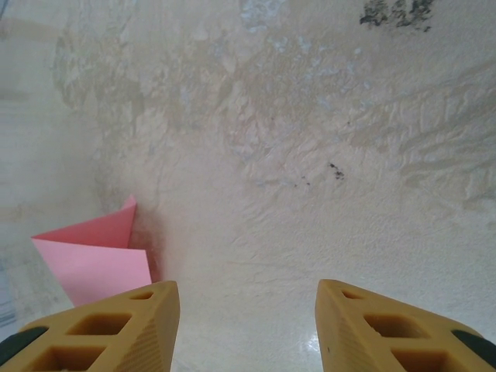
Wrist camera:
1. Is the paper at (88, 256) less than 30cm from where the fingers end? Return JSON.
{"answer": true}
